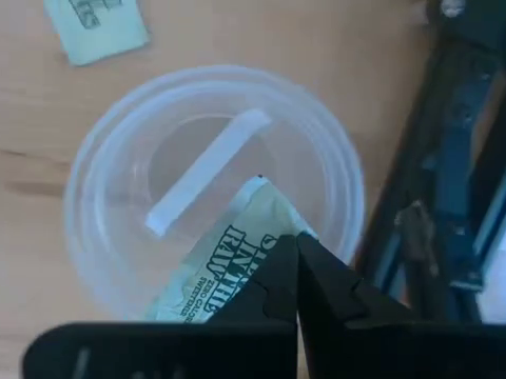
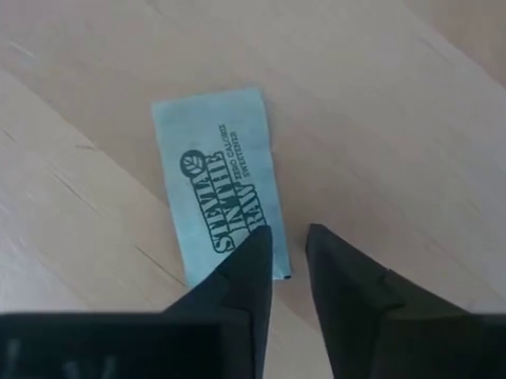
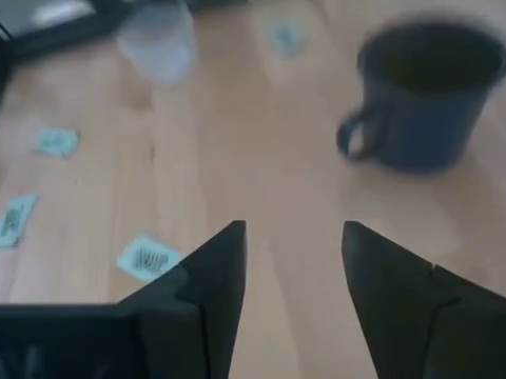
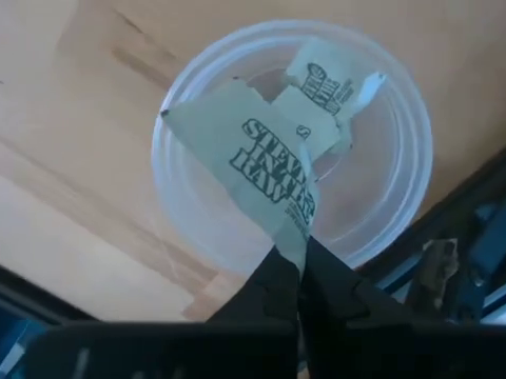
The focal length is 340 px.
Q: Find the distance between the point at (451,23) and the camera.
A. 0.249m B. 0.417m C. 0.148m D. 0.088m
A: C
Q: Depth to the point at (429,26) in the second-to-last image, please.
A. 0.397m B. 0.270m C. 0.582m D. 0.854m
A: B
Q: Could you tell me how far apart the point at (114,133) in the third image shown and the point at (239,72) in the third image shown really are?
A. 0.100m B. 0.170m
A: B
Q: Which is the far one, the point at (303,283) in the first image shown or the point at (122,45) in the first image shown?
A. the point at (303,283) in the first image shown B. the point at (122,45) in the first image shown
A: B
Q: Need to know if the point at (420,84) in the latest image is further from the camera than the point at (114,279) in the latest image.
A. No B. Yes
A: A
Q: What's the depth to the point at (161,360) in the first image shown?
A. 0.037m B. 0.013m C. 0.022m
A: A
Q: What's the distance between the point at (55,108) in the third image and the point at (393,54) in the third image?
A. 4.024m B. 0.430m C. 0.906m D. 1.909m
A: B
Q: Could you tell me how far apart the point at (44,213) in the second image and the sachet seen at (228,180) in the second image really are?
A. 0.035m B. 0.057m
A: B
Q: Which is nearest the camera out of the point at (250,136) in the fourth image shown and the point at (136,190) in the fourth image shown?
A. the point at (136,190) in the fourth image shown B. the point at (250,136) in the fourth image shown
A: B
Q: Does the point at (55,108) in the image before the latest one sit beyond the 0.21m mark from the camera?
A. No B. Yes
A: B
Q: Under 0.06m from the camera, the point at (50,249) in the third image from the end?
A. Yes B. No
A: B
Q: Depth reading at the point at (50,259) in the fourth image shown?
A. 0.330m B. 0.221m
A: B
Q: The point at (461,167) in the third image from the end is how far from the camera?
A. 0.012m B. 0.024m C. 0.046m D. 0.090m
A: D
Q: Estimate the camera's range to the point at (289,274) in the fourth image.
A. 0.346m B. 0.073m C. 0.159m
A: B
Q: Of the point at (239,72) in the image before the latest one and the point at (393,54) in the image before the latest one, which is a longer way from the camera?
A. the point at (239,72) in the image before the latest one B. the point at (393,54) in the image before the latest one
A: A
